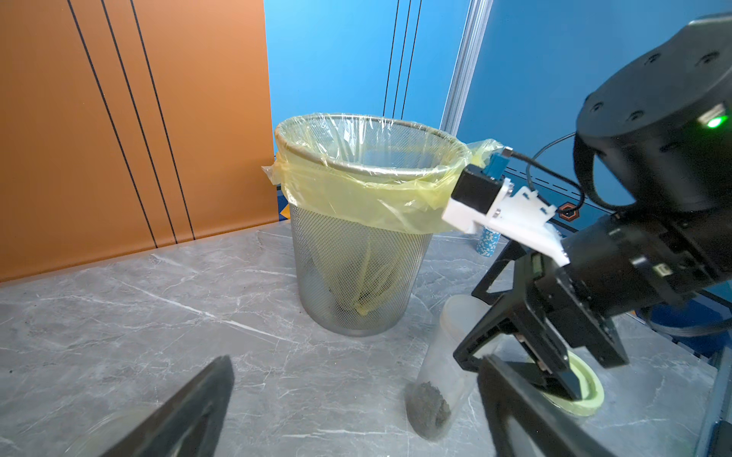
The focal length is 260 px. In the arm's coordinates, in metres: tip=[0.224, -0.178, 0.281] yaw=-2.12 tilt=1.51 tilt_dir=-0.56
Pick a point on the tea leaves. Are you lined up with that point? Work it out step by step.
Tea leaves: pixel (428, 403)
Going straight down, the gripper lands: below the image
Offset right in the image ≈ 0.104 m
Offset up in the image ≈ 0.096 m
Image right, in the arm's axes = (cos(yaw), sin(yaw)) = (cos(-2.12), sin(-2.12)) = (-0.522, -0.853)
Image up, in the arm's axes = (-sin(yaw), cos(yaw)) = (0.853, -0.522)
Move = offset right × image right + offset up × image up = 0.104 × (-0.522, -0.853) + 0.096 × (0.853, -0.522) = (0.028, -0.139) m
Target = tip + move = (0.224, -0.178) + (0.028, -0.139) = (0.252, -0.317) m
Distance to move = √(0.028² + (-0.139)²) = 0.142 m
Lined up (within 0.02 m)? 0.142 ≥ 0.02, so no
